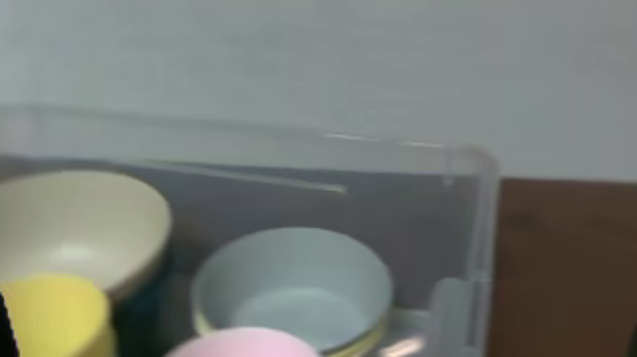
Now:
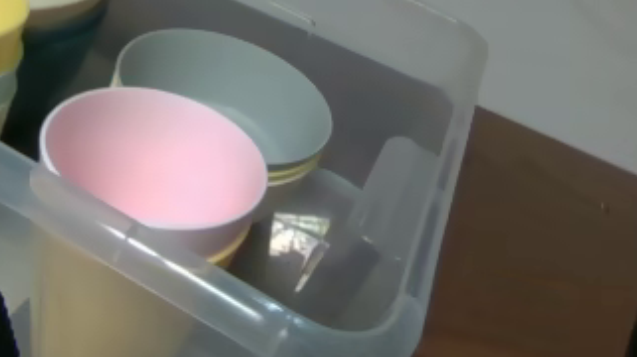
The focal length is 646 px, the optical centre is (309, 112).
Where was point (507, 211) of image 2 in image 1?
[591, 279]
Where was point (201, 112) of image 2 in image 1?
[264, 335]
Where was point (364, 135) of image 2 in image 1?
[426, 267]
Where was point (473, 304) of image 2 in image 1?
out of view
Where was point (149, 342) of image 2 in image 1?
out of view
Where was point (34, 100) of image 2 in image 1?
[140, 352]
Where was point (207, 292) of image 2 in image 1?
out of view
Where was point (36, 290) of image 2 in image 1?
out of view
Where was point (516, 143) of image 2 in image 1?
[582, 204]
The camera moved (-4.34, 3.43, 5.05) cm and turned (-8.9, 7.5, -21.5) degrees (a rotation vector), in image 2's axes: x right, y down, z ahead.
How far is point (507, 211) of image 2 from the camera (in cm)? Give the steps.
In image 1: (591, 279)
Lens distortion: small
Without the rotation = (591, 279) rotated by (8.9, -7.5, 21.5) degrees = (433, 242)
Shift in x = 433 − 507 = -74 px
Pixels from centre = 433 − 309 = 124 px
Depth = (focal length × move right − pixels from centre × move ahead) / shift = (646 × (-4.34) − 124 × 5.05) / (-74) = (-2803.64 − 626.2) / (-74) = -3429.84 / (-74) = 46.3 cm
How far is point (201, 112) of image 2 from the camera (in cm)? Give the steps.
In image 1: (264, 335)
Lens distortion: small
Without the rotation = (264, 335) rotated by (8.9, -7.5, 21.5) degrees = (123, 187)
Shift in x = 123 − 201 = -78 px
Pixels from centre = 123 − 309 = -186 px
Depth = (focal length × move right − pixels from centre × move ahead) / shift = (646 × (-4.34) − (-186) × 5.05) / (-78) = (-2803.64 − (-939.3)) / (-78) = -1864.34 / (-78) = 23.9 cm
